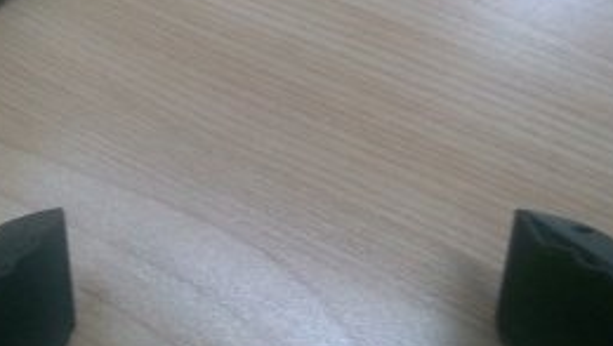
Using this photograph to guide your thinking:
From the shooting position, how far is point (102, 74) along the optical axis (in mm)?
126

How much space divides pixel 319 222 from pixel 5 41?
0.095 m

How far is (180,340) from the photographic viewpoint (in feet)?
0.311

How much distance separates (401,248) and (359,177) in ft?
0.061

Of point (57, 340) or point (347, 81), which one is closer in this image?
point (57, 340)

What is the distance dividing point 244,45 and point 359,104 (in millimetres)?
34

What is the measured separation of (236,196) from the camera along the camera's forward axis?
0.112 m

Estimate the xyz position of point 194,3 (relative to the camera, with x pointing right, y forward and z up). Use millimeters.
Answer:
(-31, 141, 47)

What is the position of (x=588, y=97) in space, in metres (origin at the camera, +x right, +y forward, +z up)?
(0.069, 0.137, 0.018)

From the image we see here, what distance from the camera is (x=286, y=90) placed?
12.9cm

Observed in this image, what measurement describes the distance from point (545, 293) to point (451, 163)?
0.046 m

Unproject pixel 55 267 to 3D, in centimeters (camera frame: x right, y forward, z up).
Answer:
(-4.0, 7.7, -1.5)

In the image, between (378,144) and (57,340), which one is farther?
(378,144)

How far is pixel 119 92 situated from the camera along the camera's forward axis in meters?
0.123

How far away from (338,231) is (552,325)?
4.4cm

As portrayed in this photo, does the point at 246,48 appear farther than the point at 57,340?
Yes

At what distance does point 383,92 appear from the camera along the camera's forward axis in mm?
131

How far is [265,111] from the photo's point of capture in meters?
0.125

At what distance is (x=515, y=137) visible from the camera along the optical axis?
129 mm

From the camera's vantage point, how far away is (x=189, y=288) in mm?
100
